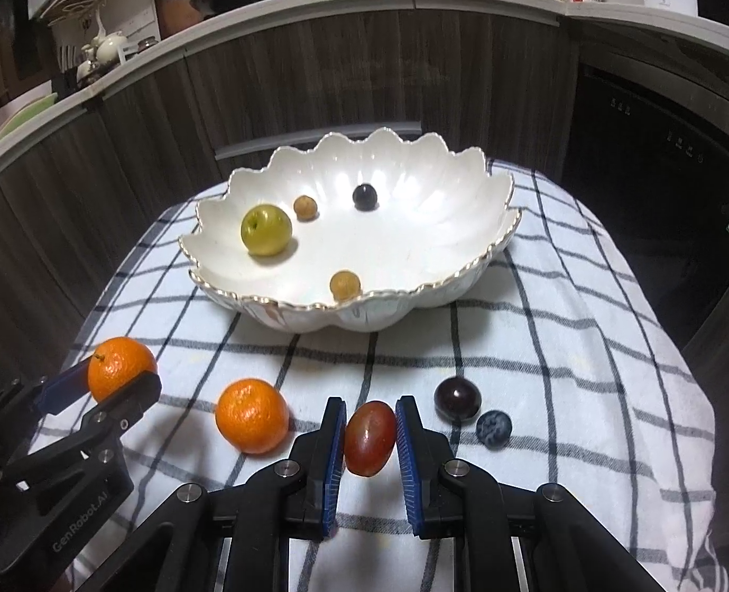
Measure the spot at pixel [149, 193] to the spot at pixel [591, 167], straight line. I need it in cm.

131.6 centimetres

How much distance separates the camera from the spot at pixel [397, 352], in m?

0.221 metres

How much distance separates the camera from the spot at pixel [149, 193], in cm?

91.1 centimetres

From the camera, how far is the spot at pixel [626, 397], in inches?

5.9 inches

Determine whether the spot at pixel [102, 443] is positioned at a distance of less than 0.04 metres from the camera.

no

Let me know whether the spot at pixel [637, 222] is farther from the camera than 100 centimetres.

no

